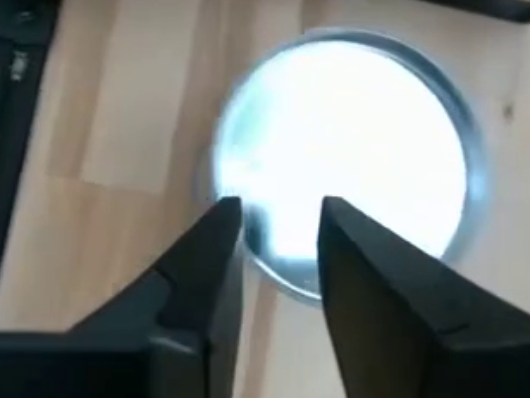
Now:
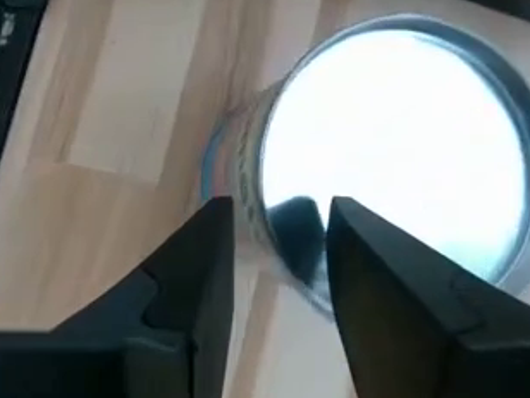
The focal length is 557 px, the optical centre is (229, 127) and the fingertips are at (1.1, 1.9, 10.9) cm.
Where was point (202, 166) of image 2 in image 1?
[202, 176]
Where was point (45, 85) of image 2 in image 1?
[55, 112]
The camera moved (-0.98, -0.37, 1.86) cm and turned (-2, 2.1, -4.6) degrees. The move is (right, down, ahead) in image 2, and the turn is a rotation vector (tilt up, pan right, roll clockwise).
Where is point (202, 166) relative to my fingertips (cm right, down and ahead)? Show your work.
Match in image 1: (202, 176)
Lens distortion: small
With the camera's turn undone = (202, 176) rotated by (2, -2.1, 4.6) degrees = (179, 153)
Disparity in x = 179 - 202 = -23 px
Pixels from centre = 179 - 229 = -50 px
Depth = (focal length × move right - pixels from centre × move ahead) / disparity = (557 × (-0.98) - (-50) × 1.86) / (-23) = (-545.86 - (-93)) / (-23) = -452.86 / (-23) = 19.7 cm
Right of the camera = (x - centre x) × depth / focal length = (202 - 229) × 19.7 / 557 = -1.0 cm
Down from the camera = (y - centre y) × depth / focal length = (166 - 127) × 19.7 / 557 = 1.4 cm
Offset = (right, down, depth) - fingertips = (-1.0, 1.4, 19.7) - (1.1, 1.9, 10.9) = (-2.1, -0.5, 8.8) cm
Between the fingers? no
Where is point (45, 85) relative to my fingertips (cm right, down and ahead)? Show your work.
Match in image 1: (55, 112)
Lens distortion: small
With the camera's turn undone = (55, 112) rotated by (2, -2.1, 4.6) degrees = (35, 77)
Disparity in x = 35 - 45 = -10 px
Pixels from centre = 35 - 229 = -194 px
Depth = (focal length × move right - pixels from centre × move ahead) / disparity = (557 × (-0.98) - (-194) × 1.86) / (-10) = (-545.86 - (-360.84)) / (-10) = -185.02 / (-10) = 18.5 cm
Right of the camera = (x - centre x) × depth / focal length = (45 - 229) × 18.5 / 557 = -6.1 cm
Down from the camera = (y - centre y) × depth / focal length = (85 - 127) × 18.5 / 557 = -1.4 cm
Offset = (right, down, depth) - fingertips = (-6.1, -1.4, 18.5) - (1.1, 1.9, 10.9) = (-7.2, -3.3, 7.6) cm
Between the fingers? no
